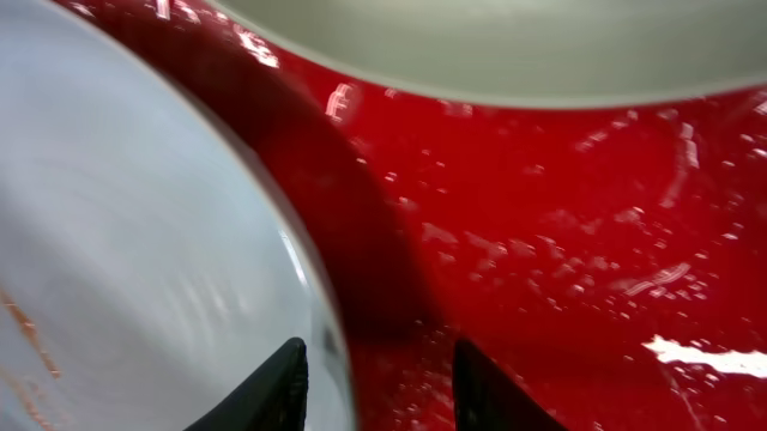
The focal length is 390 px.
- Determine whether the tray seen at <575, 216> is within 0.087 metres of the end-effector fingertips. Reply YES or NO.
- YES
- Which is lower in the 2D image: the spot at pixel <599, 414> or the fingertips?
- the spot at pixel <599, 414>
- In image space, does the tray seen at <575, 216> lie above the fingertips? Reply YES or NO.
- YES
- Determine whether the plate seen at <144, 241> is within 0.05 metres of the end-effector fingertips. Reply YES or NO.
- NO
